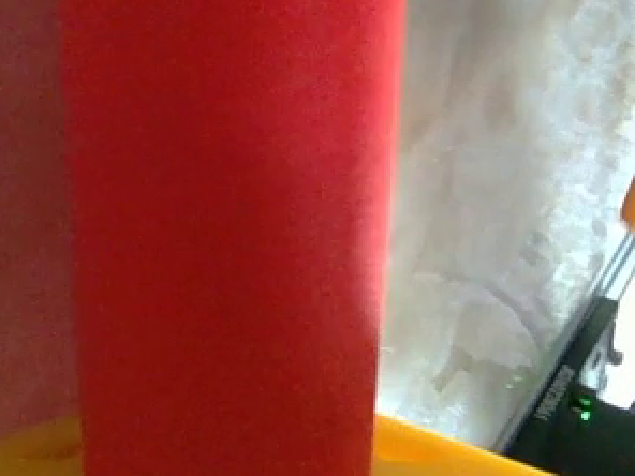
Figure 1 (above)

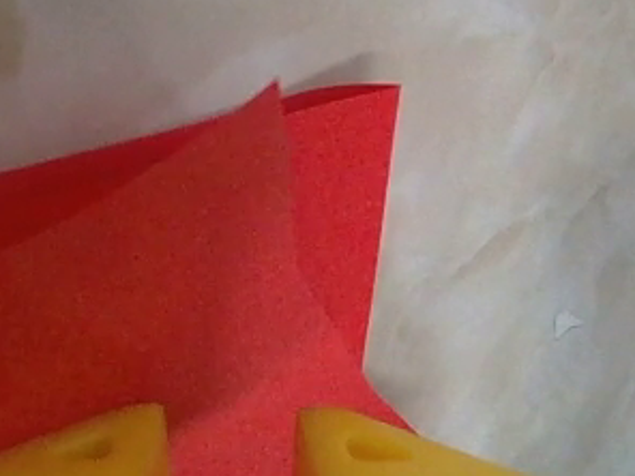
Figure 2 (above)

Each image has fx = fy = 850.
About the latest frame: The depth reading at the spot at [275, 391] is 4.2 inches.
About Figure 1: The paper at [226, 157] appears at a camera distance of 1.7 inches.
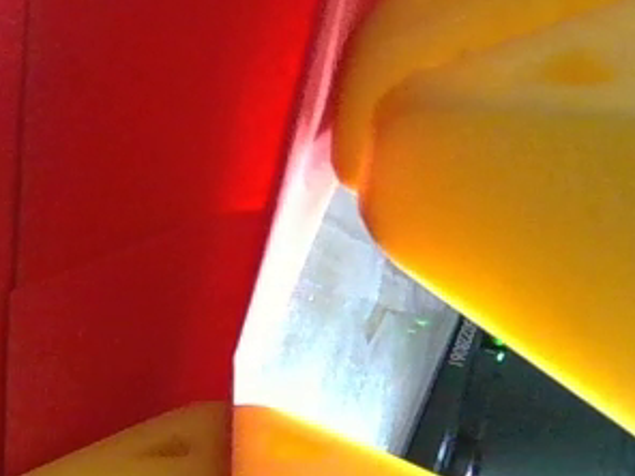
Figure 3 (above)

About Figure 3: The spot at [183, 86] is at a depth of 3.2 inches.
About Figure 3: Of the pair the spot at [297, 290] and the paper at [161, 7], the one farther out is the spot at [297, 290].
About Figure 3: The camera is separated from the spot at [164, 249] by 3.4 inches.
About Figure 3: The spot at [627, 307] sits 2.5 inches from the camera.
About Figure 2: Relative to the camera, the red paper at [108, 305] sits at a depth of 3.2 inches.
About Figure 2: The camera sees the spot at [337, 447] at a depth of 3.3 inches.
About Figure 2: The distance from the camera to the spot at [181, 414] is 3.8 inches.
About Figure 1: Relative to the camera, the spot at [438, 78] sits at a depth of 8.4 inches.
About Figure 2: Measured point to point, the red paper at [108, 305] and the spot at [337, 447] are 1.0 inches apart.
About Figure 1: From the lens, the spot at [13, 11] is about 3.8 inches away.
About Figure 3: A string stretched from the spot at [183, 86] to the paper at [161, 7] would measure 0.3 inches.
